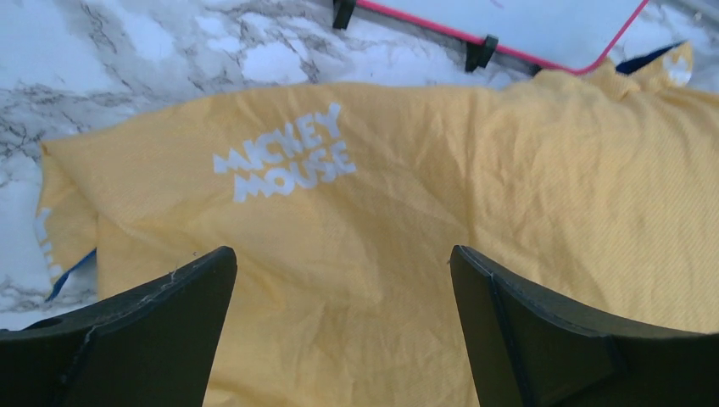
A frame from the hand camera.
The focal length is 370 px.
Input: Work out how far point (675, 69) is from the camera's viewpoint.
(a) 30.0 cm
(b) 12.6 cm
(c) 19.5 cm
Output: a
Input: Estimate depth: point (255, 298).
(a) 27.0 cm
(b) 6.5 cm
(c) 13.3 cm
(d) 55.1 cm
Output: a
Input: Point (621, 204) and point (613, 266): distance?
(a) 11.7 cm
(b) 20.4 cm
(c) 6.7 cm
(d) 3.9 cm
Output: d
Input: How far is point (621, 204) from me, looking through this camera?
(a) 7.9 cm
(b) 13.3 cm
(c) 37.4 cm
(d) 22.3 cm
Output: d
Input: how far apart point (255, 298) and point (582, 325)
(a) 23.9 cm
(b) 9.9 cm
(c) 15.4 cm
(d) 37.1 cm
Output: a
